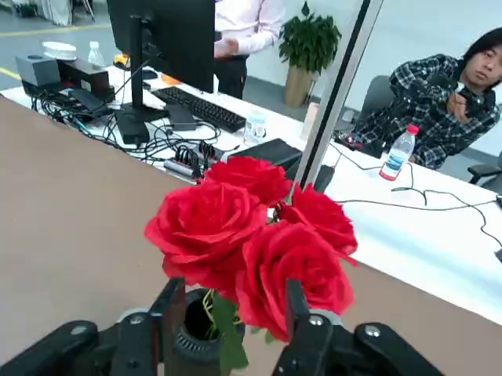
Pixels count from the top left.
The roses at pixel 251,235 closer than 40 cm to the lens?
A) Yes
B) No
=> A) Yes
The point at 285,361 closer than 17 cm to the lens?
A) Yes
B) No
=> A) Yes
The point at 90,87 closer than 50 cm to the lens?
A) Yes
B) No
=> B) No
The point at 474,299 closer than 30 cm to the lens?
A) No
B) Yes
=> A) No
